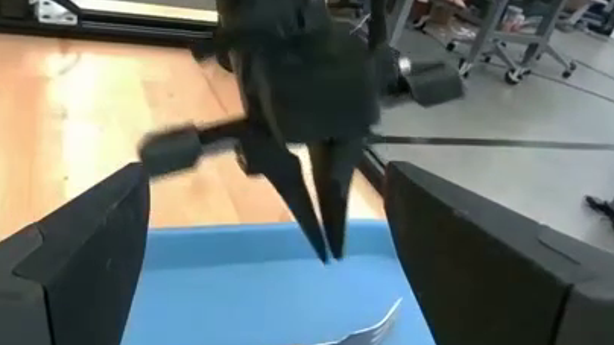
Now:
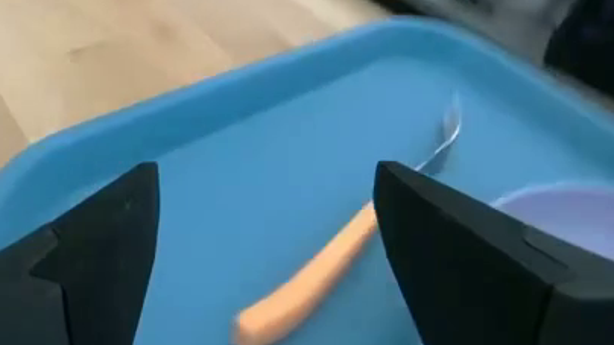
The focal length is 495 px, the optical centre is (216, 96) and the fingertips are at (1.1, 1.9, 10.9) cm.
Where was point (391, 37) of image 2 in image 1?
[374, 234]
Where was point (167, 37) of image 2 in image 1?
[199, 194]
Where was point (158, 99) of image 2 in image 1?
[167, 229]
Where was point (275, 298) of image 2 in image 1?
out of view
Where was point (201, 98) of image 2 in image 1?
[201, 237]
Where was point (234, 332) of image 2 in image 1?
out of view
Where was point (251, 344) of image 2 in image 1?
out of view
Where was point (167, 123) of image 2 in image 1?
[161, 249]
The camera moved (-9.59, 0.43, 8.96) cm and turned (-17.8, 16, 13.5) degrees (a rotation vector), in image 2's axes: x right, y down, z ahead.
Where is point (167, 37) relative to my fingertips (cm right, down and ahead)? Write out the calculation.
Match in image 1: (199, 194)
Lens distortion: small
Corrected for the turn = (199, 194) rotated by (17.8, -16, -13.5) degrees = (63, 58)
Disparity in x = 63 - 167 = -104 px
Pixels from centre = 63 - 216 = -153 px
Depth = (focal length · move right - pixels from centre · move ahead) / disparity = (495 · (-9.59) - (-153) · 8.96) / (-104) = (-4747.05 - (-1370.88)) / (-104) = -3376.17 / (-104) = 32.5 cm
Right of the camera = (x - centre x) · depth / focal length = (167 - 216) · 32.5 / 495 = -3.2 cm
Down from the camera = (y - centre y) · depth / focal length = (37 - 96) · 32.5 / 495 = -3.9 cm
From the fingertips = (right, down, depth) - fingertips = (-3.2, -3.9, 32.5) - (1.1, 1.9, 10.9) = (-4.3, -5.8, 21.6) cm
Between the fingers? no
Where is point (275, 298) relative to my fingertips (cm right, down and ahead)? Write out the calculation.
Match in image 1: out of view, so can't triangulate
Depth ≈ 18.4 cm
Right of the camera = (x - centre x) · depth / focal length = (275 - 216) · 18.4 / 495 = 2.2 cm
Down from the camera = (y - centre y) · depth / focal length = (298 - 96) · 18.4 / 495 = 7.5 cm
From the fingertips = (right, down, depth) - fingertips = (2.2, 7.5, 18.4) - (1.1, 1.9, 10.9) = (1.1, 5.6, 7.5) cm
Between the fingers? no
